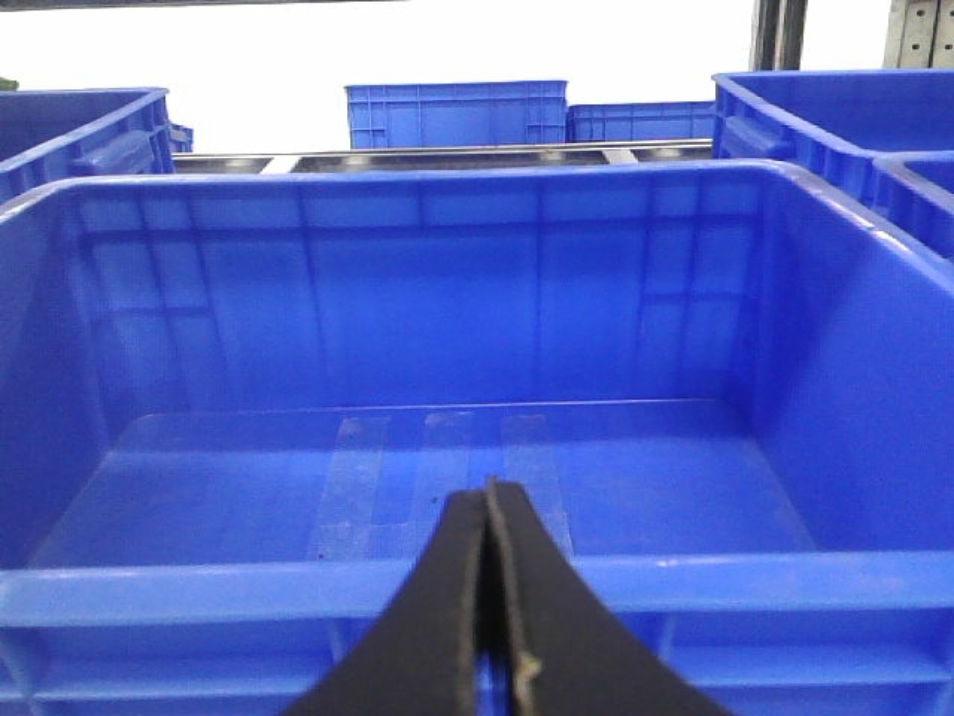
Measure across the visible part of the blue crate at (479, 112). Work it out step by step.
Actual size: about 36.6 cm
Edge pixels: (350, 117), (566, 111)
Apparent size = sqrt((566 - 350)^2 + (117 - 111)^2) = 216 px
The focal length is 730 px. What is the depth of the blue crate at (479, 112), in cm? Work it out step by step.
Depth = focal length * actual size / apparent size = 730 * 36.6 / 216 = 123.7 cm
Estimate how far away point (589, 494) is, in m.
0.401
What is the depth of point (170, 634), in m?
0.150
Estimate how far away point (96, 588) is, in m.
0.146
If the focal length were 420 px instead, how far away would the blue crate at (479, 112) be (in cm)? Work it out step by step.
Depth = focal length * actual size / apparent size = 420 * 36.6 / 216 = 71.2 cm
